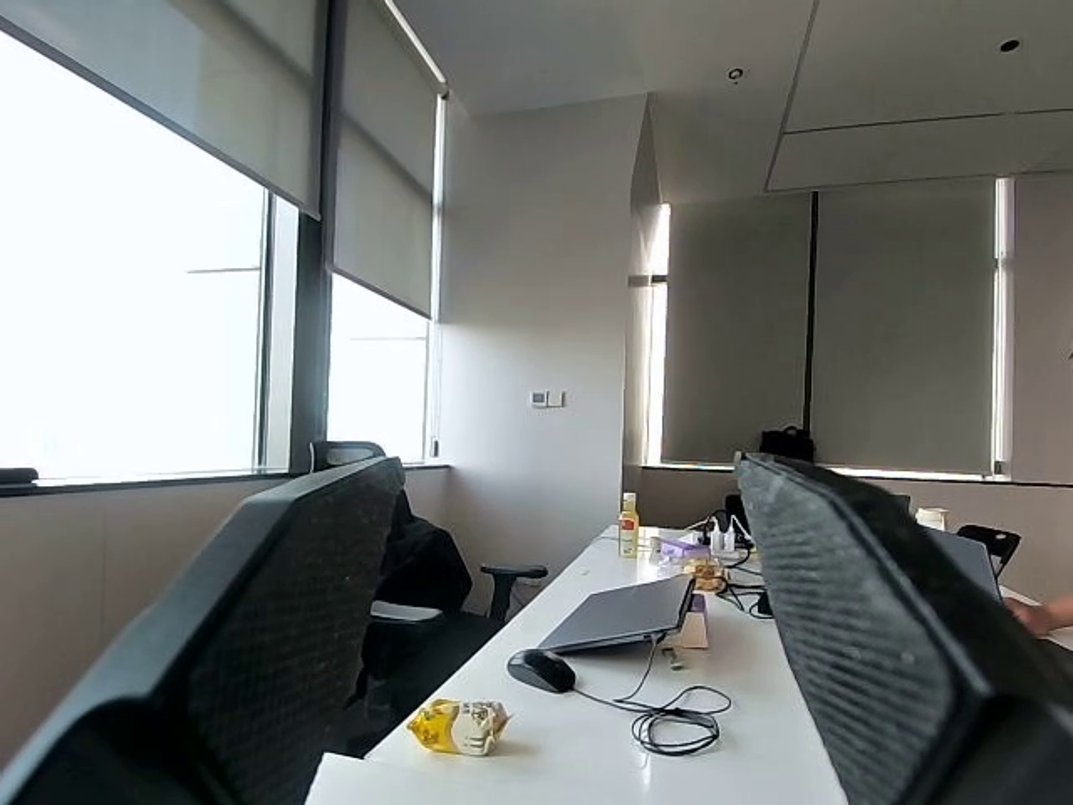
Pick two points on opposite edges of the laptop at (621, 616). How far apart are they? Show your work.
Actual size ≈ 23.6 cm
Edge pixels: (554, 631), (690, 602)
Size in pixels = √((690 − 554)² + (631 − 602)²) = 139 px
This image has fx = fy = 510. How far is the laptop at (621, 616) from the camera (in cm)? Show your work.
Distance = focal length × actual size / size in pixels = 510 × 23.6 / 139 = 86.6 cm
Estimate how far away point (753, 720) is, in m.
0.637
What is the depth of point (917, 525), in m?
0.064
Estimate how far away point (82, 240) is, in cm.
111.3
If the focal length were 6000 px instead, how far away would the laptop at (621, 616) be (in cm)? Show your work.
Distance = focal length × actual size / size in pixels = 6000 × 23.6 / 139 = 1018.7 cm
